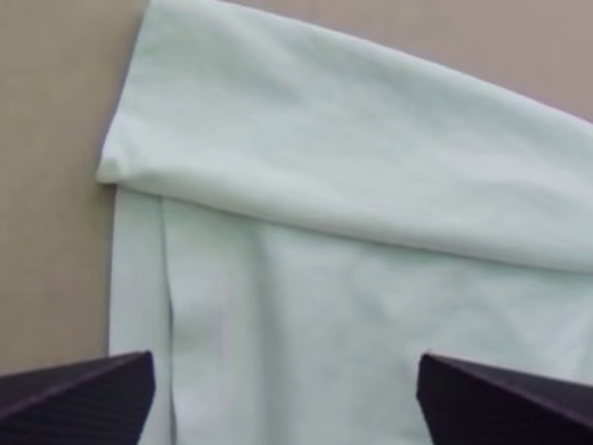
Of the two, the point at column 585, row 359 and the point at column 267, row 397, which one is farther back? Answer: The point at column 585, row 359.
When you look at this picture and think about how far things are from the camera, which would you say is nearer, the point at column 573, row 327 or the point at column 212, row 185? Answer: The point at column 212, row 185.
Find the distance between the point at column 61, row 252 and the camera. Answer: 235 millimeters.
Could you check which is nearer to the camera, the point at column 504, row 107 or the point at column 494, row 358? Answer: The point at column 494, row 358.
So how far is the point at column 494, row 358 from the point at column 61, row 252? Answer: 242 millimeters.
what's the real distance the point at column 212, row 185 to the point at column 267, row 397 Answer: 105 millimeters.
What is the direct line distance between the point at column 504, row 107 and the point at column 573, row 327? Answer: 161 millimeters.
